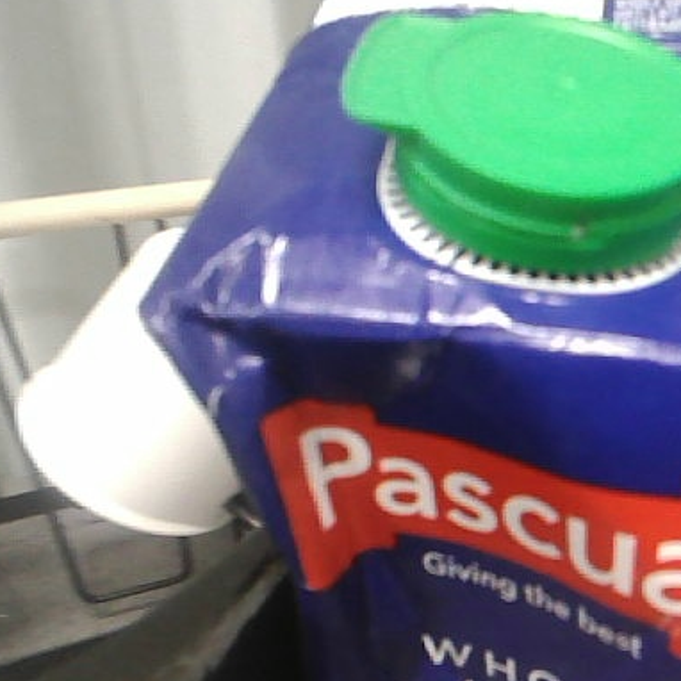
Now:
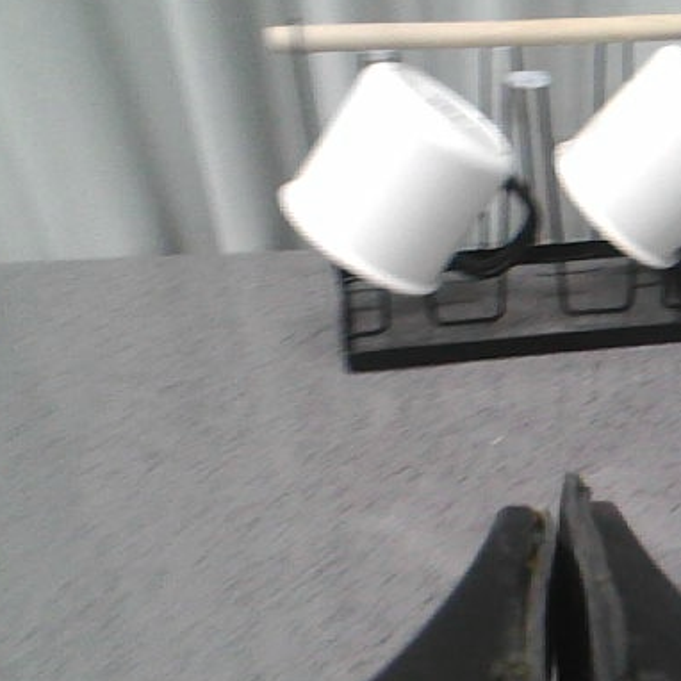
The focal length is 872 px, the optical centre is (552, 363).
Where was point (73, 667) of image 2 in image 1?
out of view
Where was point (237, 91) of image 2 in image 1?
out of view
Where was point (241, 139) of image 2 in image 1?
out of view
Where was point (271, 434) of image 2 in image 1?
out of view
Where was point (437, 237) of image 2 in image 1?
out of view
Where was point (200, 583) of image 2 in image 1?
out of view
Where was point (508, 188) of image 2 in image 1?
out of view
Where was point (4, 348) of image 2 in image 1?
out of view
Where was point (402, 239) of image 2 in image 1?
out of view
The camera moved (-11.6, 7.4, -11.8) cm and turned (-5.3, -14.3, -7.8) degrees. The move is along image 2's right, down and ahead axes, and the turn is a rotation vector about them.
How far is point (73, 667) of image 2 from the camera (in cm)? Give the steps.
Match in image 1: out of view, so can't triangulate
Depth: about 33.1 cm
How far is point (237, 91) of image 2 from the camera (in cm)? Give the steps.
Match in image 1: out of view, so can't triangulate
Depth: about 60.9 cm
